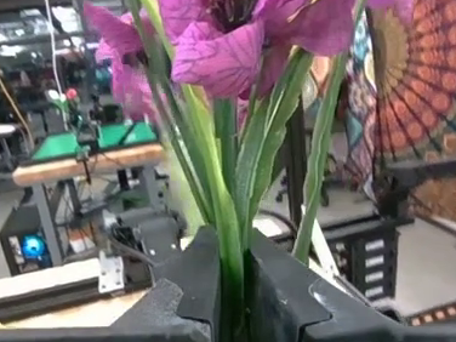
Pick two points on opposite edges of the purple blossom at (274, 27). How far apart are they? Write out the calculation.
Real size ≈ 4.2 cm
Endpoints: (165, 27), (352, 27)
Size in the image = 352 - 165 = 187 px
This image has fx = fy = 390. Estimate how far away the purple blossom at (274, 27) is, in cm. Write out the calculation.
Distance = focal length · real size / size in the image = 390 · 4.2 / 187 = 8.8 cm
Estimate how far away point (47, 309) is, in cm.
77.9
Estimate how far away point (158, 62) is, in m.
0.094
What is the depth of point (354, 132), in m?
3.174
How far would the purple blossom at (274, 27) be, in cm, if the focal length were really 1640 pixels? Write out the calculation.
Distance = focal length · real size / size in the image = 1640 · 4.2 / 187 = 36.8 cm
